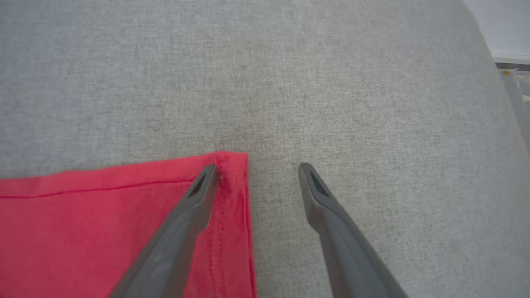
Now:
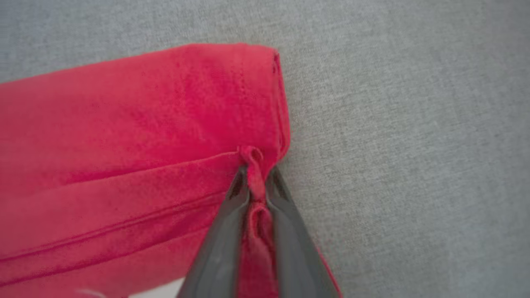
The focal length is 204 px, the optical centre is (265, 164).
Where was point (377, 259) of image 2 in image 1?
out of view
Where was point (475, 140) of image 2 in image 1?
out of view
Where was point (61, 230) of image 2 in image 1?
out of view
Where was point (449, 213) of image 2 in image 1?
out of view
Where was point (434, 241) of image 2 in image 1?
out of view
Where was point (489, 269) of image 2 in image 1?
out of view
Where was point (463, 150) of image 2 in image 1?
out of view
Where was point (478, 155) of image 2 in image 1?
out of view
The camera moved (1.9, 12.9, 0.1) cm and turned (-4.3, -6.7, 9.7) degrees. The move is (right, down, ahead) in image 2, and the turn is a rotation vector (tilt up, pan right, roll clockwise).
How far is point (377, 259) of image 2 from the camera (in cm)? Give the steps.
In image 1: out of view, so can't triangulate
Estimated depth: about 9.5 cm
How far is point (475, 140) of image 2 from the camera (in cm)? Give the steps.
In image 1: out of view, so can't triangulate
Estimated depth: about 9.9 cm
